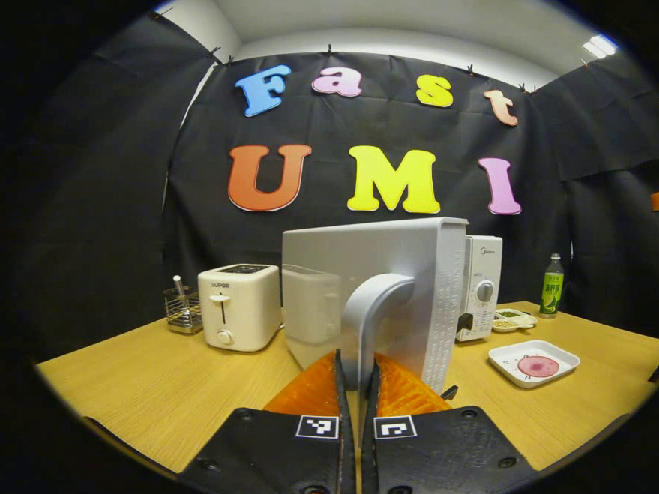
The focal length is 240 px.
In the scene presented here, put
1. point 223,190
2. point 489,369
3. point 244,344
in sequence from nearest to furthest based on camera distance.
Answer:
1. point 489,369
2. point 244,344
3. point 223,190

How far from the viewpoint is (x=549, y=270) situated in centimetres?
44.2

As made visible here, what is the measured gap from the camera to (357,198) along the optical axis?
817 mm

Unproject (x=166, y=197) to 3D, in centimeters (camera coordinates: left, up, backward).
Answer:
(64.6, 21.5, -75.8)

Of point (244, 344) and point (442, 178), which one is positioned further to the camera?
point (442, 178)

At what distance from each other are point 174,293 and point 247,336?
0.224m

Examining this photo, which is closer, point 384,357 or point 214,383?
point 384,357

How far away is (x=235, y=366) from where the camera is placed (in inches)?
12.55

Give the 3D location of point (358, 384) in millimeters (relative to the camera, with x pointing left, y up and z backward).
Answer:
(-13, -82, -106)

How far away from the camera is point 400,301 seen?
0.120 m

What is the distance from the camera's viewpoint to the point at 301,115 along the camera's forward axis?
0.837 m

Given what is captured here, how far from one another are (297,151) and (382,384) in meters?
0.885

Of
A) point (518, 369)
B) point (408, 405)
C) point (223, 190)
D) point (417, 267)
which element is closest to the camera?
point (408, 405)

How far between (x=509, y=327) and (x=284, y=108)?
114.9 centimetres

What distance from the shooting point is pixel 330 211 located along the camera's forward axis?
811mm

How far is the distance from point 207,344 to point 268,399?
21.7 cm

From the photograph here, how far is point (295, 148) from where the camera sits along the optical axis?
0.827 meters

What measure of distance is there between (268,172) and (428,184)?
1.948 ft

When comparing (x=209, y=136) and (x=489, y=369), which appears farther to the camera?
(x=209, y=136)

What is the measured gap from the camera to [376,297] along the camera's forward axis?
0.373 feet

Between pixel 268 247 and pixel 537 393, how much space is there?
0.819m

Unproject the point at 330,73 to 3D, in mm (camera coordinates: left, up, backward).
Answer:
(37, 917, -838)

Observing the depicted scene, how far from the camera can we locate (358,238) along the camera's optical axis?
17.3cm
